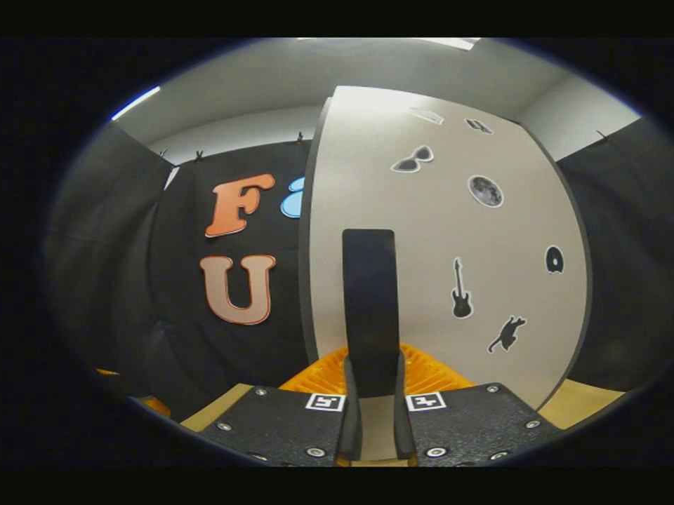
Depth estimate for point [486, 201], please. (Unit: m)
0.194 metres
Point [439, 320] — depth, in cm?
16.4 centimetres
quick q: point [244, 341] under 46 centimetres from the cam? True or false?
false
